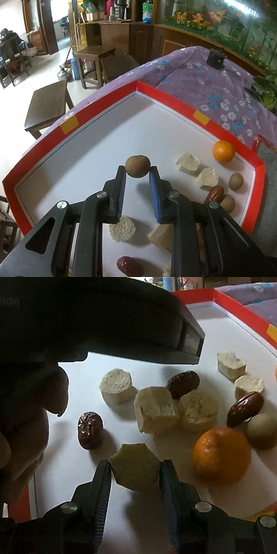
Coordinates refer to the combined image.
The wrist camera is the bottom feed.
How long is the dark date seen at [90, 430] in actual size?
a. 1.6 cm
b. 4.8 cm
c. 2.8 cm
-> c
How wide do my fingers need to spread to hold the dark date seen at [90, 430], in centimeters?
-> 1.9 cm
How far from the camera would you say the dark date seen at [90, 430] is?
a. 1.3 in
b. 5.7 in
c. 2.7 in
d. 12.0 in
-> b
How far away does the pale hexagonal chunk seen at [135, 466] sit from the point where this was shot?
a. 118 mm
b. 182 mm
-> a
